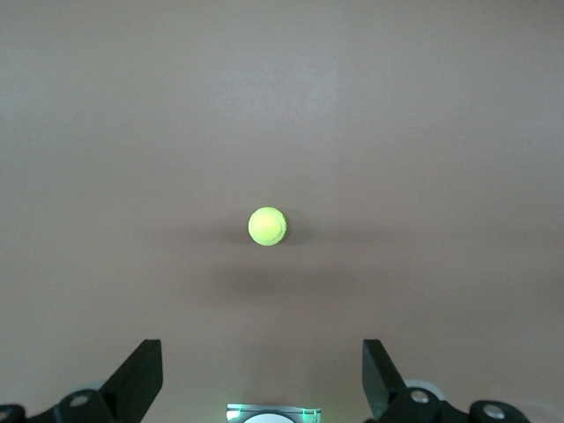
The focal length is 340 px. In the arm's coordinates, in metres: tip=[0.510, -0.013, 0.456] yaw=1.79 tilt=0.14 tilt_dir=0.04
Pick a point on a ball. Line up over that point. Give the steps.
Ball: pixel (266, 226)
Where the gripper would land: (285, 191)
Gap right in the picture: about -0.031 m
Gap up in the picture: about -0.050 m
Picture right, in the arm's axes = (cos(yaw), sin(yaw)) = (cos(1.79), sin(1.79)) = (-0.217, 0.976)
Picture up, in the arm's axes = (-sin(yaw), cos(yaw)) = (-0.976, -0.217)
Move = gap right * picture right + gap up * picture up = -0.031 * (-0.217, 0.976) + (-0.050) * (-0.976, -0.217) = (0.056, -0.019) m
New position = tip + move = (0.510, -0.013) + (0.056, -0.019) = (0.566, -0.032) m
Distance to move = sqrt(0.056^2 + (-0.019)^2) = 0.059 m
Lined up before moving (within 0.02 m)? 0.059 >= 0.02, so no
